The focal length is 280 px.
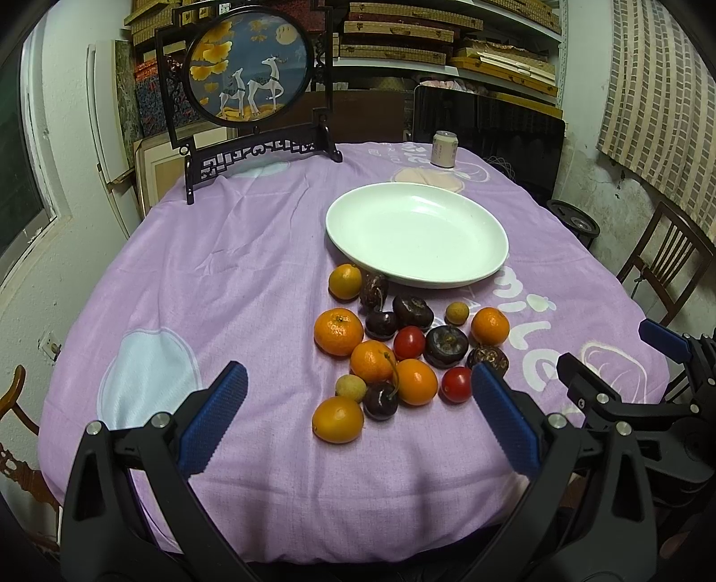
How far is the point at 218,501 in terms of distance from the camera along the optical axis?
137 mm

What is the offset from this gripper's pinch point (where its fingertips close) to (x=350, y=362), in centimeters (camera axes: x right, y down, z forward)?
(-0.6, 3.2, 9.8)

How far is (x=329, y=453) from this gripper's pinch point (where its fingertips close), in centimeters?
10.7

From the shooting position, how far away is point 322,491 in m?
0.154

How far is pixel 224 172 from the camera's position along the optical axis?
1.902 ft

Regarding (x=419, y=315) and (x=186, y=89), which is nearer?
(x=419, y=315)

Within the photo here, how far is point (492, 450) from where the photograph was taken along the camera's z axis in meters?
0.176

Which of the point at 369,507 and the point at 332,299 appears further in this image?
the point at 332,299

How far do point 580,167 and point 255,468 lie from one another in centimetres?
193.7

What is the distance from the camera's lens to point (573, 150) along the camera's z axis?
1162 millimetres

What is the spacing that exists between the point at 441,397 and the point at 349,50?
140.3 cm

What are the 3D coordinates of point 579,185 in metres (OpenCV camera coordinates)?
(1.365, -0.609, 1.201)

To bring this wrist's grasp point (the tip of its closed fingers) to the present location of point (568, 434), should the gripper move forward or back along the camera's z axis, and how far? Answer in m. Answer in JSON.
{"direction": "back", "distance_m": 0.076}

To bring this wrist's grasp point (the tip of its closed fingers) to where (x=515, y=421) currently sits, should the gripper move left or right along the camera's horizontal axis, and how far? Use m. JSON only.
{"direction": "right", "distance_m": 0.050}

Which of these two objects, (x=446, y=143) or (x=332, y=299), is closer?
(x=332, y=299)

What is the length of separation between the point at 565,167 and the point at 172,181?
7.661ft

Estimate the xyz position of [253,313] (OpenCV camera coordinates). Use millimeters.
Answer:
(-111, 31, 276)

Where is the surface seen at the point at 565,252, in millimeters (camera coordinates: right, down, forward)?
(361, -55, 376)

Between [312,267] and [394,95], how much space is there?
121.0cm

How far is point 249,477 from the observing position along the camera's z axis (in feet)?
0.512

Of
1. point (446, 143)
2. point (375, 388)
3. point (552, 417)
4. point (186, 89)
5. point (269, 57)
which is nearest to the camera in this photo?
point (552, 417)

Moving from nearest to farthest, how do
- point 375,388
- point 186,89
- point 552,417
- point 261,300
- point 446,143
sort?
point 552,417 → point 375,388 → point 261,300 → point 186,89 → point 446,143

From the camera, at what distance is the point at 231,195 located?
1.596 ft

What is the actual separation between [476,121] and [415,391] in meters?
1.416

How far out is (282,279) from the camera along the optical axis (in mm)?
319

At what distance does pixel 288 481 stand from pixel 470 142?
1.505 m

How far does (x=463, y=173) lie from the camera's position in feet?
1.998
